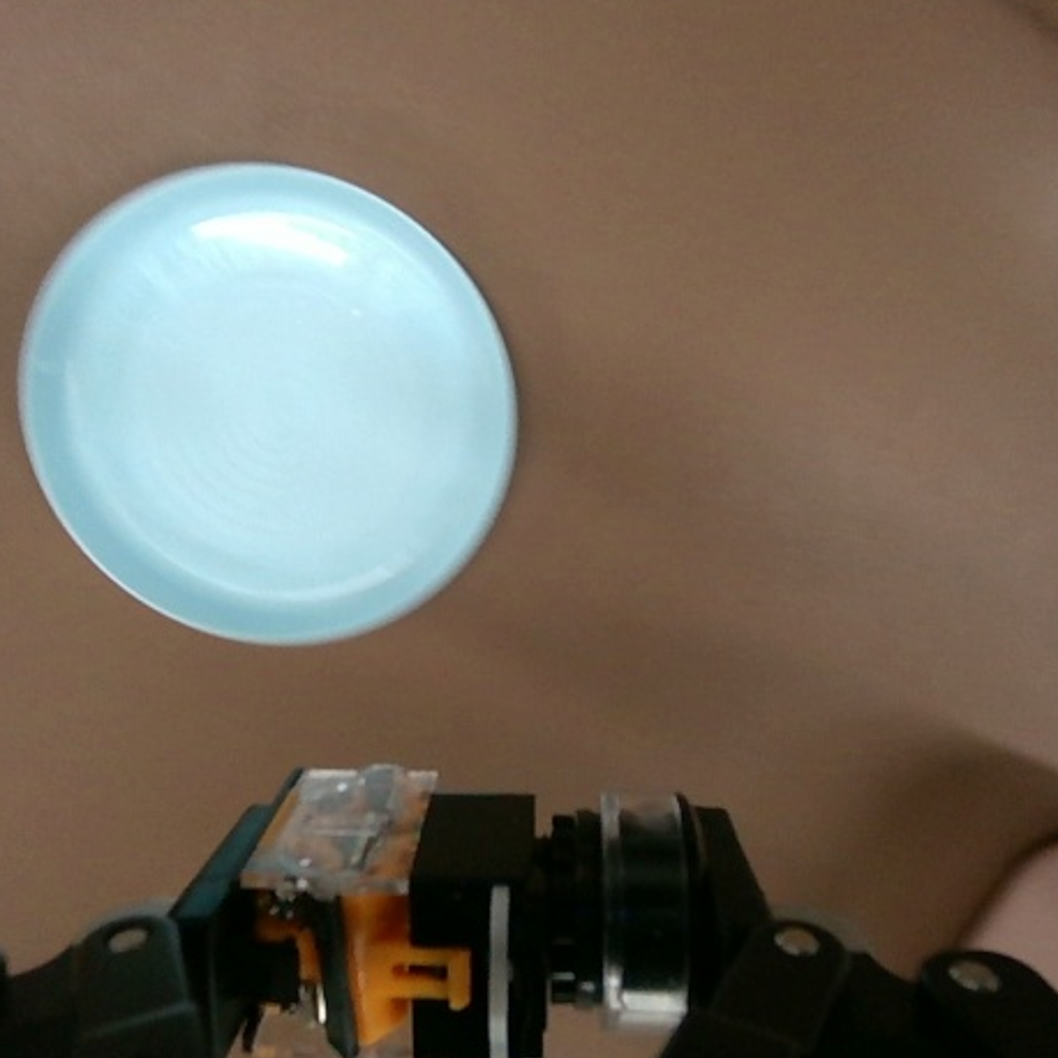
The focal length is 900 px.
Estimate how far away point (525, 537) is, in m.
0.385
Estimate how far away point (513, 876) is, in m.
0.117
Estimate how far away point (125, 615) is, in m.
0.375
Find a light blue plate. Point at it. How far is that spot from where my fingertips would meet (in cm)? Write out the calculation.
Where the fingertips would meet: pixel (484, 875), depth ~ 16.4 cm
Light blue plate: pixel (269, 412), depth ~ 35.2 cm
Forward = object depth - fingertip depth = 35.2 - 16.4 = 18.8 cm
Right of the fingertips ~ -9.7 cm
Down from the fingertips ~ -11.1 cm
Total distance = sqrt(forward**2 + right**2 + down**2) = sqrt(18.8**2 + (-9.7)**2 + (-11.1)**2) = 23.9 cm
